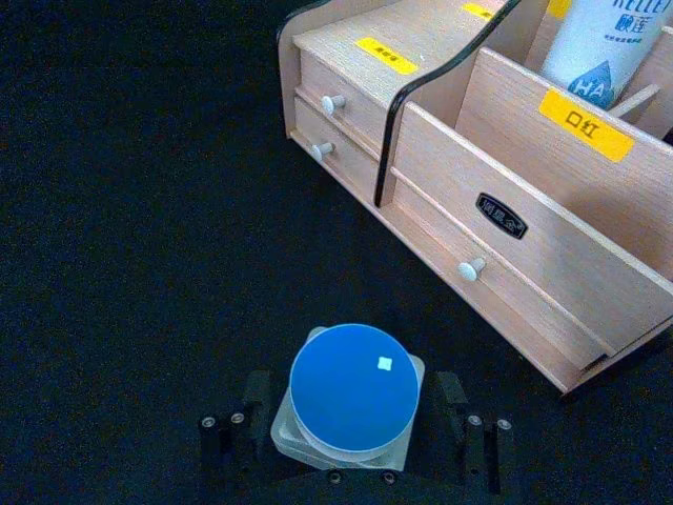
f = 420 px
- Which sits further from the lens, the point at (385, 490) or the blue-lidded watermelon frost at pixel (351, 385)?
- The blue-lidded watermelon frost at pixel (351, 385)
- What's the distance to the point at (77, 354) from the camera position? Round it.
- About 0.23 m
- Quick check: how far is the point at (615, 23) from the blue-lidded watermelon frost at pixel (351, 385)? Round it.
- About 0.20 m
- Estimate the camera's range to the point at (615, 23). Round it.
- About 0.19 m
